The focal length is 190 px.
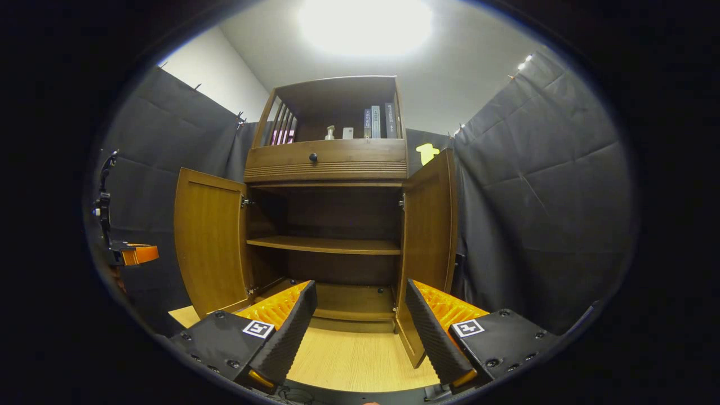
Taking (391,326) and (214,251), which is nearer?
(214,251)

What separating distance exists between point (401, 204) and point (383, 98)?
25.88 inches

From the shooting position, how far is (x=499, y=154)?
0.80 m

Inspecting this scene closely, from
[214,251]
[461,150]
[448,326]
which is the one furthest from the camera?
[461,150]

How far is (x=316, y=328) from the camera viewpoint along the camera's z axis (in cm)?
51.8

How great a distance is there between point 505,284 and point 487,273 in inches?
6.36

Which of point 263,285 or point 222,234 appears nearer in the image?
point 222,234

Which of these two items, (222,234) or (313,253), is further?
(313,253)

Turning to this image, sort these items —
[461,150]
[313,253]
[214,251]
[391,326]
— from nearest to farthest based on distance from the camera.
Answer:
[214,251]
[391,326]
[313,253]
[461,150]

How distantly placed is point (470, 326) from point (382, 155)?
21.43 inches

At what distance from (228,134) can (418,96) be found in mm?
1746

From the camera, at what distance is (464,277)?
1022mm

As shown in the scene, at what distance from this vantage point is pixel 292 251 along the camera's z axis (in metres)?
0.91

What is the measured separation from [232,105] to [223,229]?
4.775 feet

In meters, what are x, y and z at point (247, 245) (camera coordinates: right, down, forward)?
(-0.411, 0.175, 0.549)

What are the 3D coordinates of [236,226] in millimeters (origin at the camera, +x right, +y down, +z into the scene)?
(-419, 90, 509)

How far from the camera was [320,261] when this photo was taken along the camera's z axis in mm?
910

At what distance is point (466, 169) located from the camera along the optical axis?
1195 millimetres

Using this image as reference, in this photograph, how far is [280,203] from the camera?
83.8 centimetres

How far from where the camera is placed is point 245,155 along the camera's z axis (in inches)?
45.29

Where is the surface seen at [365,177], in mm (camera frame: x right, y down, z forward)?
(18, -85, 532)

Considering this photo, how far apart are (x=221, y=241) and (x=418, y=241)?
0.57 metres

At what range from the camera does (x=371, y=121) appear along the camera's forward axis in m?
0.73
